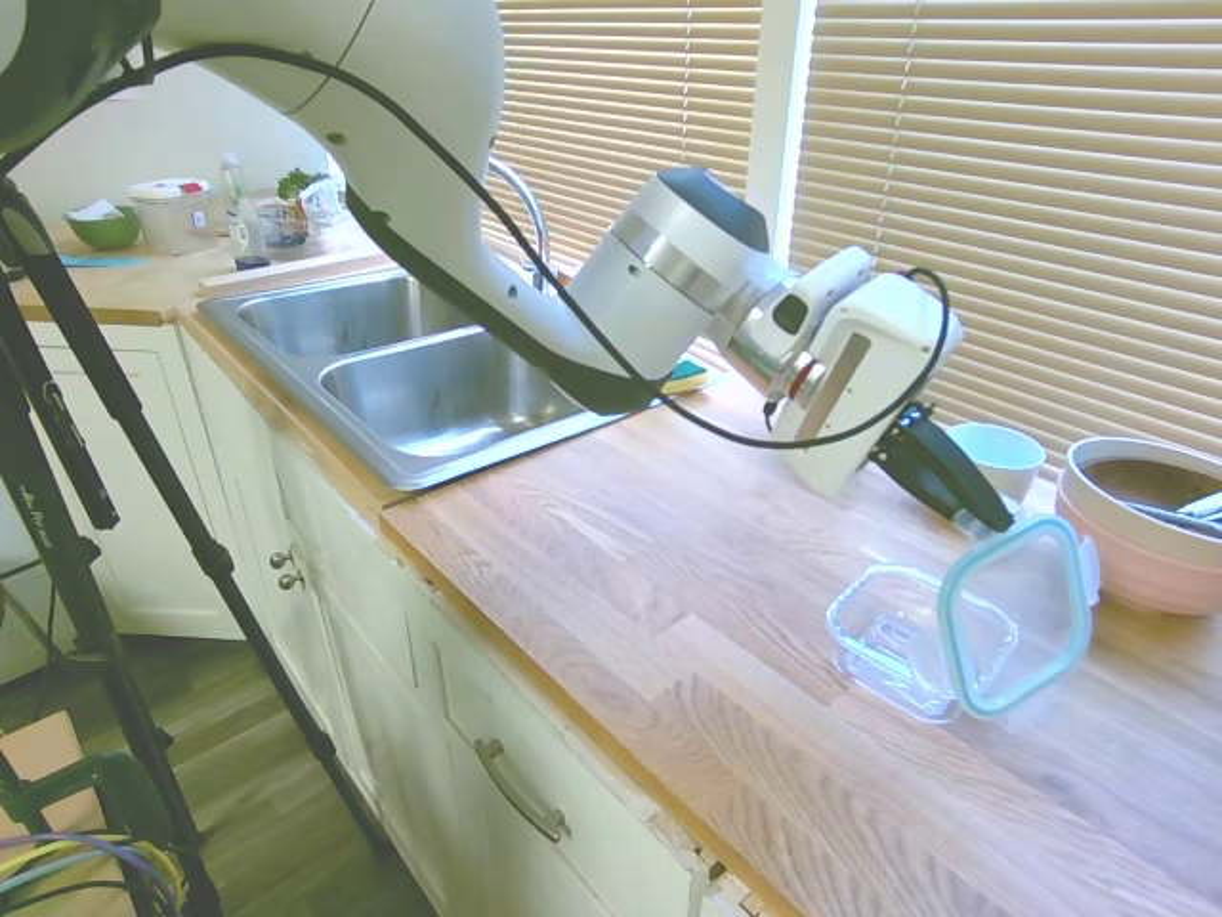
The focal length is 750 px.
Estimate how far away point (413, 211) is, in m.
0.380
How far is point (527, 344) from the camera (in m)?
0.473
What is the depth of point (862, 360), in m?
0.497
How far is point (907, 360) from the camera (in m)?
0.466
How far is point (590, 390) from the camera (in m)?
0.503
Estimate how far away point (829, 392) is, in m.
0.543
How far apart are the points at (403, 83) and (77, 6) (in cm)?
12.7
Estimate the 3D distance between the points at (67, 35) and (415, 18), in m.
0.133
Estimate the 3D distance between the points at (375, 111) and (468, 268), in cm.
10.2
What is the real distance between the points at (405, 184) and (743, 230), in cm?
21.5
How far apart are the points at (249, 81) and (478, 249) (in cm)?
13.5
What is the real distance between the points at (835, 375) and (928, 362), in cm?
7.4
